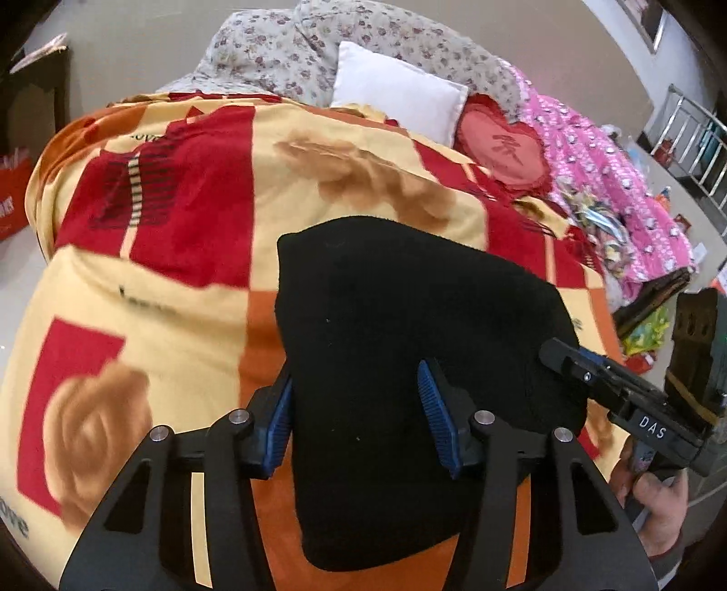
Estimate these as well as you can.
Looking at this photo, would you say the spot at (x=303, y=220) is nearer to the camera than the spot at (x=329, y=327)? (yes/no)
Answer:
No.
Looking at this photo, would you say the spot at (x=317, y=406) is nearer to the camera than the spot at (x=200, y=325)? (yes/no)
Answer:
Yes.
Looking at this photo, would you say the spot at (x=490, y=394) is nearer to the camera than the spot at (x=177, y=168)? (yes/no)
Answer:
Yes.
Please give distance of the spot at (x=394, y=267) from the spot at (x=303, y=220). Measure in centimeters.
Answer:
14.3
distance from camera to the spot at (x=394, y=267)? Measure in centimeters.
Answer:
12.6
